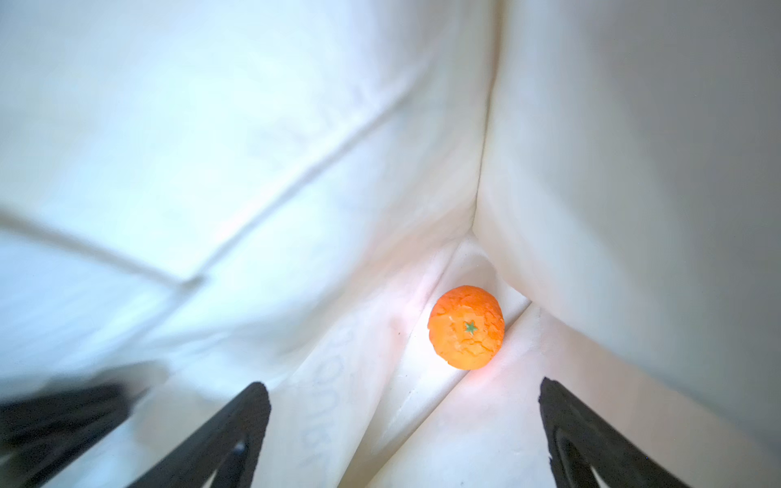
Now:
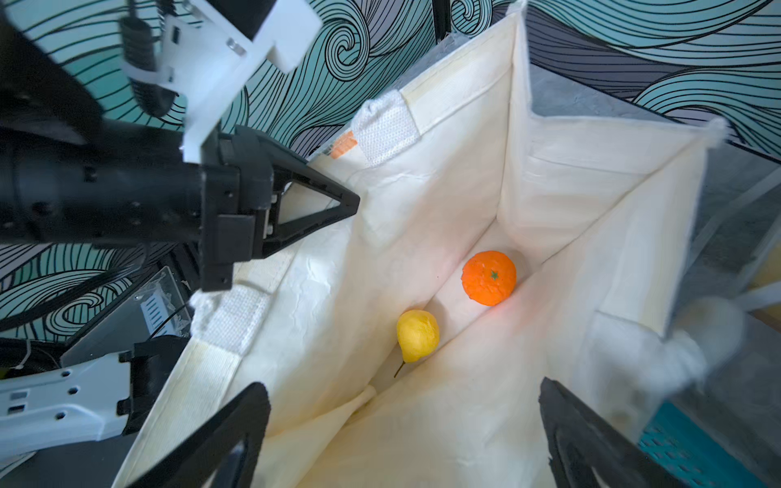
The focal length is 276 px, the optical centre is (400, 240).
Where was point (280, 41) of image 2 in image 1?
moved
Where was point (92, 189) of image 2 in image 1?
moved
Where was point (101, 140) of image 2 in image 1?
moved
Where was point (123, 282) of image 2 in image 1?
out of view
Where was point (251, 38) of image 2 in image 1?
moved
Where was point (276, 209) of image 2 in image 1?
out of view
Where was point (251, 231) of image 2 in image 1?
moved
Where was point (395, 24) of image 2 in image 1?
out of view
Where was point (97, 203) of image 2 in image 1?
moved
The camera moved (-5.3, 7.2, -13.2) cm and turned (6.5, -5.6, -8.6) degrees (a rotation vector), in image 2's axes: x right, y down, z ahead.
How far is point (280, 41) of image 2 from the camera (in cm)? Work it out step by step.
Match in image 1: it moved, so can't triangulate
Estimated depth ≈ 12.7 cm
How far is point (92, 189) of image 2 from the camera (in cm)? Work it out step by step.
Match in image 1: it moved, so can't triangulate
Estimated depth ≈ 11.7 cm
